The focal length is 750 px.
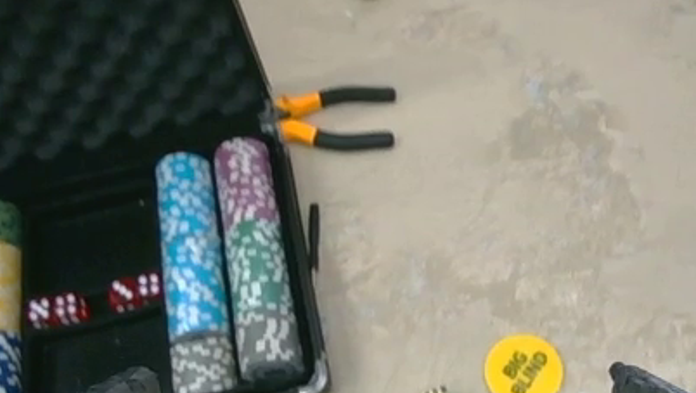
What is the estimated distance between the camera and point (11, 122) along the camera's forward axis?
0.534 m

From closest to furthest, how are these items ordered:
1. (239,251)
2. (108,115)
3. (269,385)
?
(269,385) → (239,251) → (108,115)

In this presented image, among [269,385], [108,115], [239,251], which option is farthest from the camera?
[108,115]

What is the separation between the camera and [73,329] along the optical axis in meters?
0.521

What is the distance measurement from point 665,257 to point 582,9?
227 millimetres

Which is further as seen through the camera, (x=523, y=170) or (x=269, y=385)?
(x=523, y=170)

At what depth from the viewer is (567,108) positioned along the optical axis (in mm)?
571

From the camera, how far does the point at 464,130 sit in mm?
575

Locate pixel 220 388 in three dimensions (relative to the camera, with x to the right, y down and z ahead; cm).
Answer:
(-7.8, 11.8, 45.9)

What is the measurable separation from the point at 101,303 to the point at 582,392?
33.0 cm

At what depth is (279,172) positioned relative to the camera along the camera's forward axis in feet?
1.775

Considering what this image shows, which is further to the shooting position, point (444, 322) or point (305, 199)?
point (305, 199)

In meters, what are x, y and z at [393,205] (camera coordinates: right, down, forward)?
(0.034, 0.007, 0.552)

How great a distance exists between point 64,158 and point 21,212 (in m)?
0.051

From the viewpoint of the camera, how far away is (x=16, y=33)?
1.544 ft

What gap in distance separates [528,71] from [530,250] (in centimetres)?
15.5

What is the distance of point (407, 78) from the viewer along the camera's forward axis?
607 millimetres

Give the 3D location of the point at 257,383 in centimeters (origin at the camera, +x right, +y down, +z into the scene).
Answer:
(-5.6, 11.6, 46.1)

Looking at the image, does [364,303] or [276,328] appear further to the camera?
[364,303]

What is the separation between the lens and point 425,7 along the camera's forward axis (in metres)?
0.642

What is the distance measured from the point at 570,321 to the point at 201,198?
0.869 feet

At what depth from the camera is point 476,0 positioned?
2.088 feet

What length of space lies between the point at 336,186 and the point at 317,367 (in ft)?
0.506
